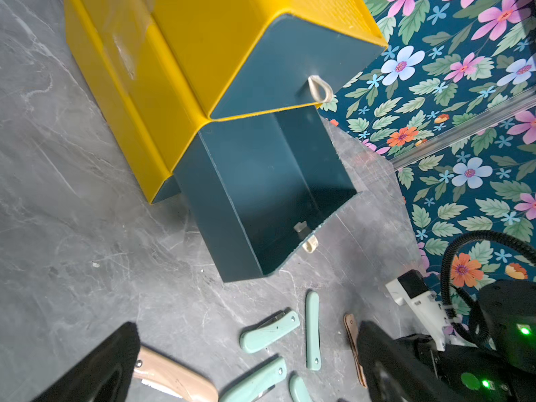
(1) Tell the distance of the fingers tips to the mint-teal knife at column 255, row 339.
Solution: about 20.4 cm
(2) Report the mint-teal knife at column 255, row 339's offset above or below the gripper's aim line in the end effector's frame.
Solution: down 17.0 cm
